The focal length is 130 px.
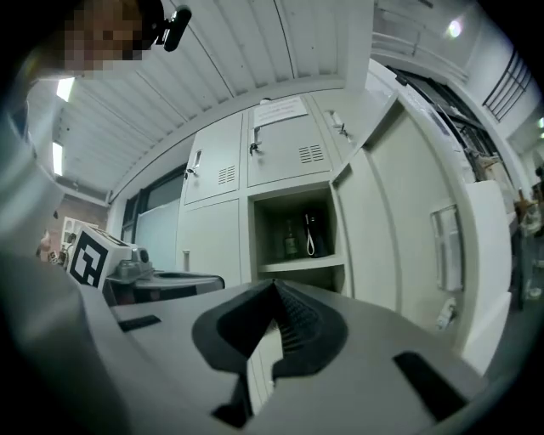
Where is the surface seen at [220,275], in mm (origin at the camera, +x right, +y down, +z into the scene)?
(-160, 173, 347)

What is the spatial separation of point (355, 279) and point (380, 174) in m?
0.232

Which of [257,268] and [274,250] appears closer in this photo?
[257,268]

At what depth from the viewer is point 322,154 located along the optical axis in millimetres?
349

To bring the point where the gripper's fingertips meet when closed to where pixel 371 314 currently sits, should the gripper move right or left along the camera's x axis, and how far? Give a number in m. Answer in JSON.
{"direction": "right", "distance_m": 0.053}

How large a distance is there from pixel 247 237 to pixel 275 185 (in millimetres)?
169

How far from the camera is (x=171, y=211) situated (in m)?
1.657

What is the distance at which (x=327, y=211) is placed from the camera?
20.14 inches

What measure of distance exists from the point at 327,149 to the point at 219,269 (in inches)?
19.19

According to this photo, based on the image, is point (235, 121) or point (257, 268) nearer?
point (257, 268)

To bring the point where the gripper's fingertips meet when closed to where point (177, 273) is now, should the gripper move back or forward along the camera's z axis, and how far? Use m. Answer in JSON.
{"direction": "forward", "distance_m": 0.052}

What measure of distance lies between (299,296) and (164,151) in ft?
7.892

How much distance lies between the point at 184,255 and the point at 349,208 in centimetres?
53.9

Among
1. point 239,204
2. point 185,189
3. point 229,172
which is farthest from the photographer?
point 185,189

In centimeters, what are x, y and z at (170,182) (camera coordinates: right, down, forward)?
(-189.5, -65.0, 192.3)

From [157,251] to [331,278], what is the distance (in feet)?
7.754

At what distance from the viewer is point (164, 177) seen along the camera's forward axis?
6.296 feet

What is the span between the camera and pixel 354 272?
26.4cm

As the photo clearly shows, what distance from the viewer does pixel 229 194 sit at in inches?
15.84

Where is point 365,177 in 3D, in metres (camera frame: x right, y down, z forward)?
(0.163, -0.073, 0.198)

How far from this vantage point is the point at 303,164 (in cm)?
35.8

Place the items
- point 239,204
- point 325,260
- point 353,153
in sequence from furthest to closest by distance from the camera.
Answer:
point 239,204 > point 325,260 > point 353,153

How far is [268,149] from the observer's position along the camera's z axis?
40.6 centimetres

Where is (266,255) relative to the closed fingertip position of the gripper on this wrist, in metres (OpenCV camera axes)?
(-0.025, 0.100, 0.405)

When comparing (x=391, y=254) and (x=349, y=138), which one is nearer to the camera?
(x=391, y=254)

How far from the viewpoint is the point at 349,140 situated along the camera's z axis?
1.103 ft

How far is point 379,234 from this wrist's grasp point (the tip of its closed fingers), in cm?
19.8
